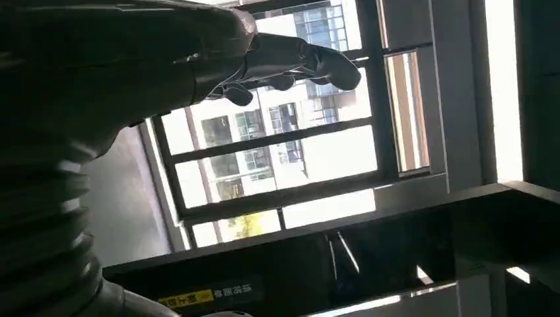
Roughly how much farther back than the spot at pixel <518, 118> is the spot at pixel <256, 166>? 1.40 m
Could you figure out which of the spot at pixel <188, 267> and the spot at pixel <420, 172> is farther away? The spot at pixel <420, 172>
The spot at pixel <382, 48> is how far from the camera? 2.53 m
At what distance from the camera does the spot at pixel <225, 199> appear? 2.90 m
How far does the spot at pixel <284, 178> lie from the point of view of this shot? 2.84 m
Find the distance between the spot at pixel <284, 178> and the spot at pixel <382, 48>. 1.51 m
